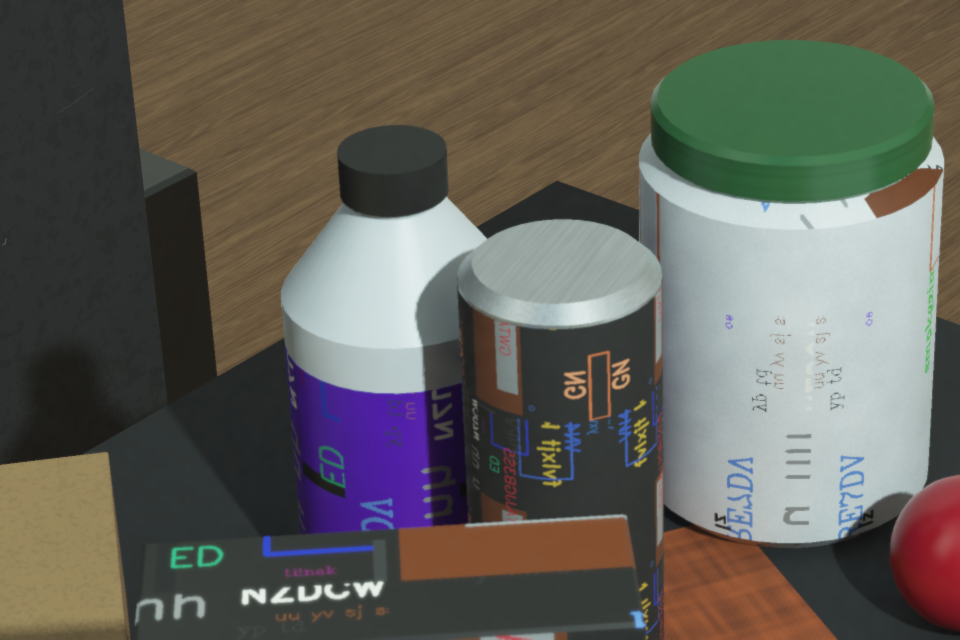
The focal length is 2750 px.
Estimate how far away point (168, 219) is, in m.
2.144
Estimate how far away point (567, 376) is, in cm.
69.7
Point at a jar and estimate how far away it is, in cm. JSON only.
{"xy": [794, 287], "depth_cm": 77.6}
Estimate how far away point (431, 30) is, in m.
3.396
